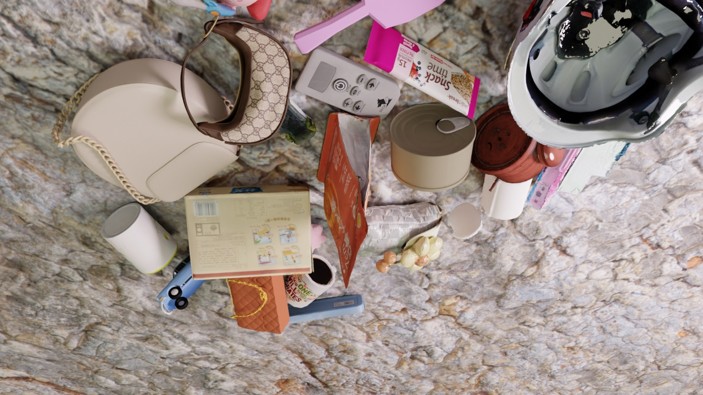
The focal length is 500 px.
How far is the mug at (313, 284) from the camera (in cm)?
102.5
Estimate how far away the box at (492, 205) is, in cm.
88.6
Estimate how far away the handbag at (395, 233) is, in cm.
91.8
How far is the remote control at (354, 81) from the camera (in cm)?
75.0
